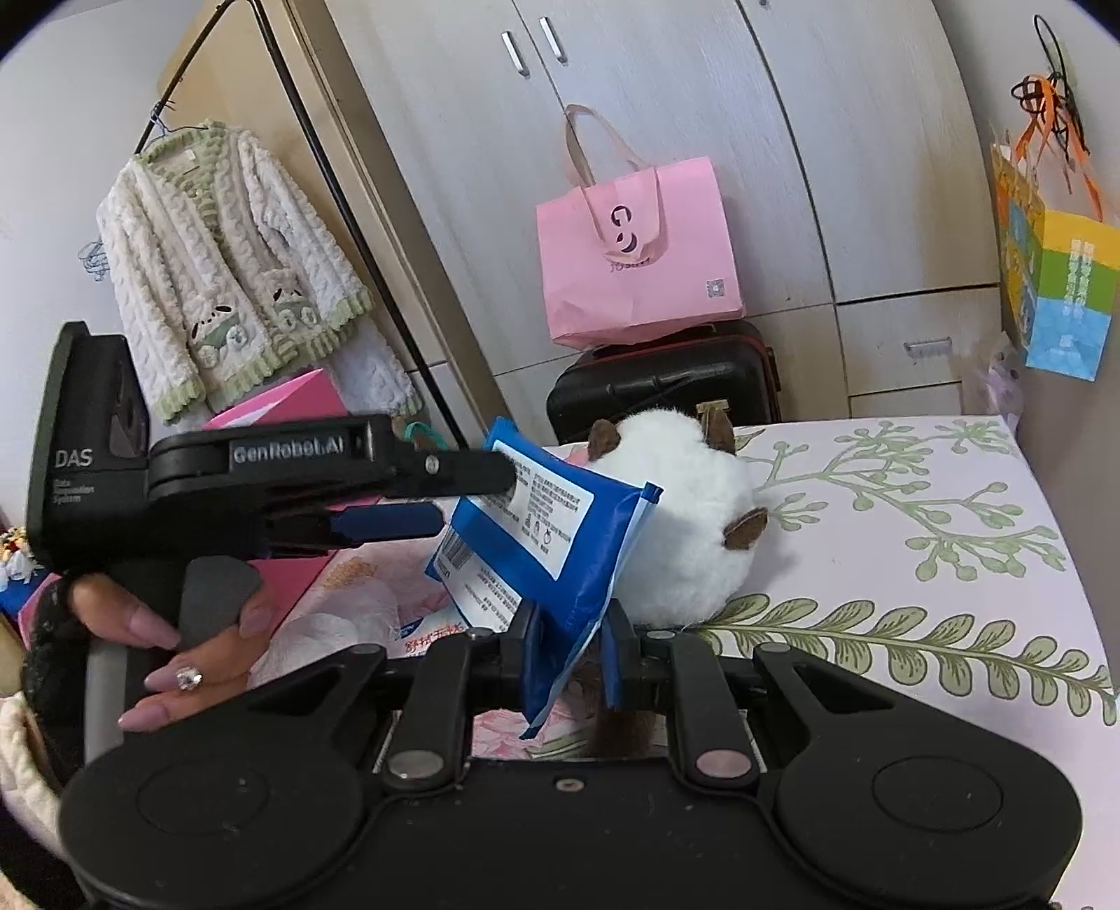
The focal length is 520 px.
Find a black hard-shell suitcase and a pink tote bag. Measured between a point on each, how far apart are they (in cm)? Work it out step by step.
Black hard-shell suitcase: at (717, 361), depth ~ 71.4 cm
Pink tote bag: at (635, 250), depth ~ 72.7 cm
Offset across the image ~ 21.1 cm
Depth offset = 72.7 - 71.4 = 1.3 cm
Straight-line distance = sqrt(offset across the image**2 + depth offset**2) = sqrt(21.1**2 + 1.3**2) = 21.1 cm
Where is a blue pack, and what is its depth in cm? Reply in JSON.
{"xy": [554, 542], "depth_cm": 15.9}
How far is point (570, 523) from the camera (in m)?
0.15
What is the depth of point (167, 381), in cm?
76.2
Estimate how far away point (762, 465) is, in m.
0.26
